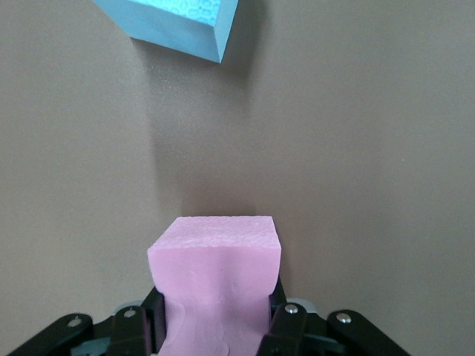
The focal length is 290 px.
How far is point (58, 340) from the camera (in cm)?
9.7
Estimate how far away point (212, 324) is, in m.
0.125
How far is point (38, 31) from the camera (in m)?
0.173
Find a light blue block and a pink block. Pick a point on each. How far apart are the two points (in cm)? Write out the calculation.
Light blue block: at (194, 27), depth ~ 12.5 cm
Pink block: at (213, 263), depth ~ 12.1 cm
Offset in the image plane ~ 10.2 cm
Depth offset = 12.5 - 12.1 = 0.4 cm
Distance = sqrt(offset in the image plane**2 + depth offset**2) = sqrt(10.2**2 + 0.4**2) = 10.2 cm
